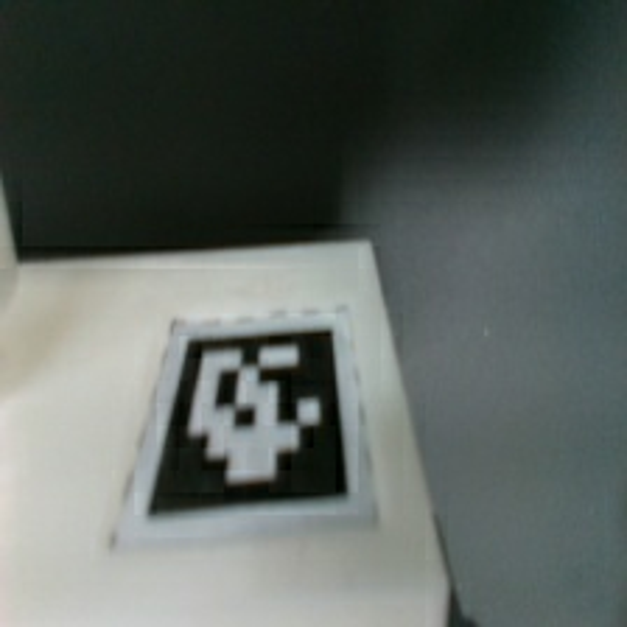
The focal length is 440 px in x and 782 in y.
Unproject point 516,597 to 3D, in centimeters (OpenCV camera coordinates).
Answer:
(5.4, 4.4, 12.1)

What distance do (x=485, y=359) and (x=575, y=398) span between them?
2.5cm

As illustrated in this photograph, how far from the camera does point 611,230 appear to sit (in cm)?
9.3

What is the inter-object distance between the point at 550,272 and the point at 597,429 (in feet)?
0.102

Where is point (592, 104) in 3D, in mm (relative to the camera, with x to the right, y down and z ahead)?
(53, -22, 85)

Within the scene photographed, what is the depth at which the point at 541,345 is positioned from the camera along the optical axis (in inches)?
3.90

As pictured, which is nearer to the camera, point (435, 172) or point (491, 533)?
point (435, 172)

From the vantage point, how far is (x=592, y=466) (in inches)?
4.36

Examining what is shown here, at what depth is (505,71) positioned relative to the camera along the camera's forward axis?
82 millimetres

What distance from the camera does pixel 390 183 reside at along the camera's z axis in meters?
0.086

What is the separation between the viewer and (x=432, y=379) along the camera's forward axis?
9.8cm

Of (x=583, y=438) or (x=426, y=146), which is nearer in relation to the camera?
(x=426, y=146)

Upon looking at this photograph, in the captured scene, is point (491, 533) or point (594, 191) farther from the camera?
point (491, 533)

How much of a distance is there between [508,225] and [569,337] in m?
0.024

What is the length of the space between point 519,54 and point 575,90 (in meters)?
0.013

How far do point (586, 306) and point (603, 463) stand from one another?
0.029 m

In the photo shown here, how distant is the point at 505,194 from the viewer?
3.48 inches

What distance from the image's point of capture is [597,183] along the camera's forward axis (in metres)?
0.090

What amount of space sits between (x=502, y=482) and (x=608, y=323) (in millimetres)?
31

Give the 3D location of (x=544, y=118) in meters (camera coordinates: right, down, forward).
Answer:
(0.043, -0.020, 0.085)

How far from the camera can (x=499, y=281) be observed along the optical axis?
9.3 cm
